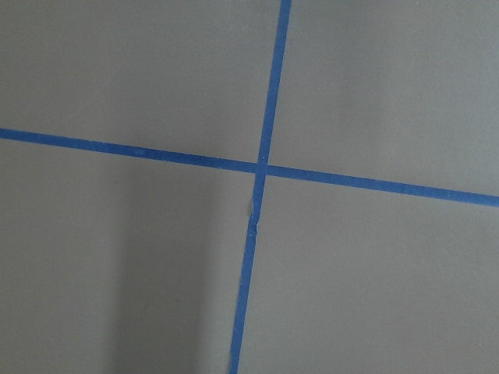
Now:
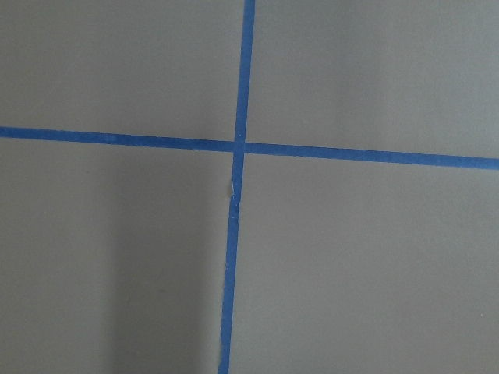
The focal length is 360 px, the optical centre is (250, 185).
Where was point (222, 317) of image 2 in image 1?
[233, 330]
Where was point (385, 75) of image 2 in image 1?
[404, 111]
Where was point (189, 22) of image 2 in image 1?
[223, 47]
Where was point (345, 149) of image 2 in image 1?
[361, 178]
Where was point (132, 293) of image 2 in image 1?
[148, 301]
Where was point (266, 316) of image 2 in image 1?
[275, 332]
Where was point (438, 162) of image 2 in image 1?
[448, 196]
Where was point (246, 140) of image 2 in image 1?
[269, 163]
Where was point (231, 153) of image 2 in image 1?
[254, 174]
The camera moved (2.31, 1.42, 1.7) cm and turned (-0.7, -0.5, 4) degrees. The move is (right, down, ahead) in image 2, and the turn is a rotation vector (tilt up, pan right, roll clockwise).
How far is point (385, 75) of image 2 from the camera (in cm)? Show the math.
In image 1: (404, 111)
Lens distortion: small
With the camera's turn undone = (404, 111) rotated by (0.7, 0.5, -4) degrees = (402, 95)
Disparity in y = 95 - 75 = 20 px
Pixels from centre = 95 - 185 = -90 px
Depth = (focal length * move down - pixels from centre * move ahead) / disparity = (360 * 1.42 - (-90) * 1.7) / 20 = (511.2 - (-153)) / 20 = 664.2 / 20 = 33.2 cm
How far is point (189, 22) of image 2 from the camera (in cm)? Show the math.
In image 1: (223, 47)
Lens distortion: small
With the camera's turn undone = (223, 47) rotated by (0.7, 0.5, -4) degrees = (216, 44)
Disparity in x = 216 - 189 = 27 px
Pixels from centre = 216 - 250 = -34 px
Depth = (focal length * move right - pixels from centre * move ahead) / disparity = (360 * 2.31 - (-34) * 1.7) / 27 = (831.6 - (-57.8)) / 27 = 889.4 / 27 = 32.9 cm
